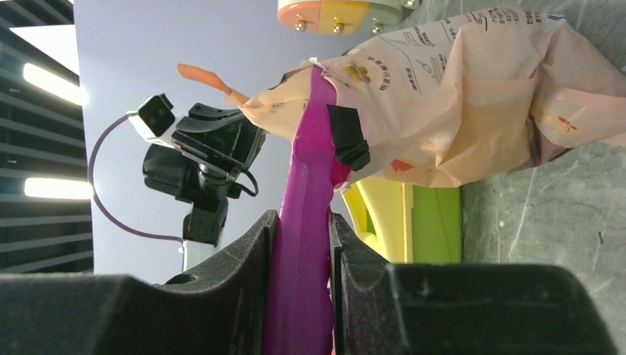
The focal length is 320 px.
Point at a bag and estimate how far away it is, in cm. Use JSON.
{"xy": [477, 92], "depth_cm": 21.1}
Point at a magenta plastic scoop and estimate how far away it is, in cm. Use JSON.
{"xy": [298, 321], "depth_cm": 10.0}
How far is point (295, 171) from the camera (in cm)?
15.1
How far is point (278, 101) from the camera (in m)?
0.227
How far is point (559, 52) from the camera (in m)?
0.197
